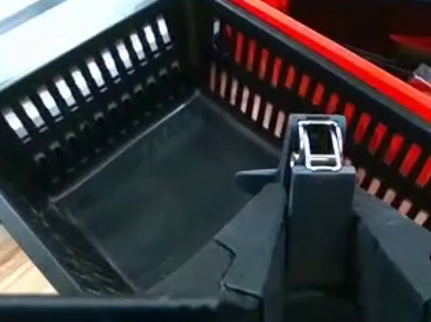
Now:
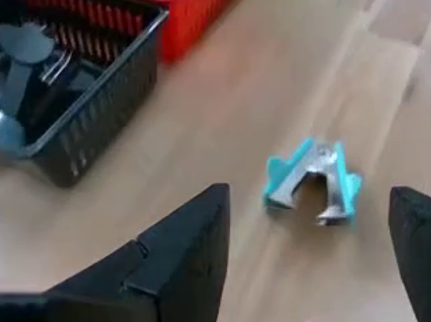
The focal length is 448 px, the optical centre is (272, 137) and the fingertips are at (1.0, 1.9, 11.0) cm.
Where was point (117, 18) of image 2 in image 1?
[392, 148]
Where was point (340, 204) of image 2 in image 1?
out of view
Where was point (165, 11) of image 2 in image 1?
out of view
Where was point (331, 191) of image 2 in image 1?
out of view
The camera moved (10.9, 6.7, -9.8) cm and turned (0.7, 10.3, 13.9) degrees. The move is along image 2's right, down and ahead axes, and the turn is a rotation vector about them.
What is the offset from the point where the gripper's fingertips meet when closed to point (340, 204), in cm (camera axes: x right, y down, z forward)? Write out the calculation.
Match in image 1: out of view, so can't triangulate
Depth ≈ 21.2 cm
Right of the camera = (x - centre x) · depth / focal length = (340 - 272) · 21.2 / 448 = 3.2 cm
Down from the camera = (y - centre y) · depth / focal length = (204 - 137) · 21.2 / 448 = 3.2 cm
From the fingertips = (right, down, depth) - fingertips = (3.2, 3.2, 21.2) - (1.0, 1.9, 11.0) = (2.2, 1.3, 10.2) cm
If I closed now, would that point be between the fingertips? no
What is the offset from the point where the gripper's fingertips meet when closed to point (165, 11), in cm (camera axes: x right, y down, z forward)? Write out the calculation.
Match in image 1: out of view, so can't triangulate
Depth ≈ 24.3 cm
Right of the camera = (x - centre x) · depth / focal length = (165 - 272) · 24.3 / 448 = -5.8 cm
Down from the camera = (y - centre y) · depth / focal length = (11 - 137) · 24.3 / 448 = -6.8 cm
From the fingertips = (right, down, depth) - fingertips = (-5.8, -6.8, 24.3) - (1.0, 1.9, 11.0) = (-6.8, -8.7, 13.3) cm
If I closed now, would that point be between the fingertips? no
